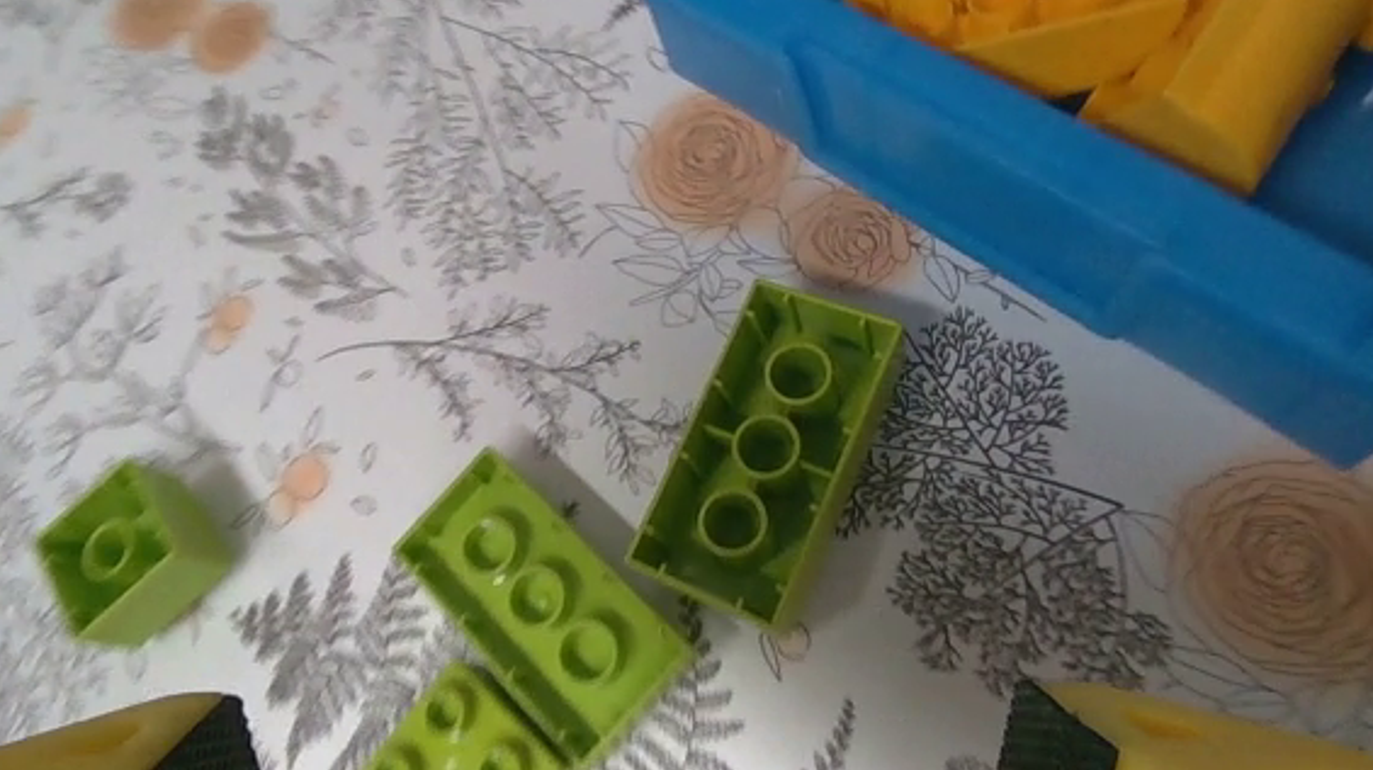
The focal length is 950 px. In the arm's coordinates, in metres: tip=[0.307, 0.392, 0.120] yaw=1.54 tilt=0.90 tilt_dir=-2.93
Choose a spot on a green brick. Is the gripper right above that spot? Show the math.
Green brick: pixel (747, 504)
Going straight down, the gripper lands at: (782, 764)
Offset right in the picture ≈ 0.000 m
Offset up in the picture ≈ 0.046 m
Picture right, in the arm's axes = (cos(yaw), sin(yaw)) = (cos(1.54), sin(1.54)) = (0.031, 1.000)
Picture up, in the arm's axes = (-sin(yaw), cos(yaw)) = (-1.000, 0.031)
Move = offset right · picture right + offset up · picture up = 0.000 · (0.031, 1.000) + 0.046 · (-1.000, 0.031) = (-0.046, 0.001) m
Target = tip + move = (0.307, 0.392) + (-0.046, 0.001) = (0.261, 0.393) m
Distance to move = √((-0.046)² + 0.001²) = 0.046 m
Lined up (within 0.02 m)? 0.046 ≥ 0.02, so no
